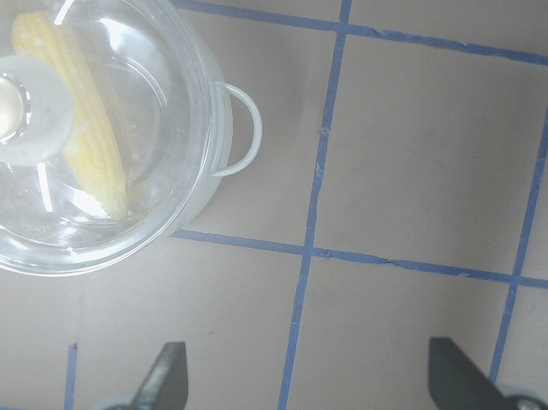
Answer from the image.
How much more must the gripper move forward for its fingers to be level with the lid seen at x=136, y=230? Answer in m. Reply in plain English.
Counting only the direction the gripper points, the lid seen at x=136, y=230 is ahead of the jaw tips by 0.146 meters.
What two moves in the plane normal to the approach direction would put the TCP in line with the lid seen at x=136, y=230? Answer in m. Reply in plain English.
To line the gripper up with the lid seen at x=136, y=230, it should move 0.119 meters to the left and 0.025 meters up.
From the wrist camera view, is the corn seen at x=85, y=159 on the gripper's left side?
Yes.
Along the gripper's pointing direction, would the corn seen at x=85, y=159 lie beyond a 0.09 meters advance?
Yes.
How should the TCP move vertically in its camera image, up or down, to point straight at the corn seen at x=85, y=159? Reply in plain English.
Seen from the hand camera, aiming at the corn seen at x=85, y=159 calls for a shift up.
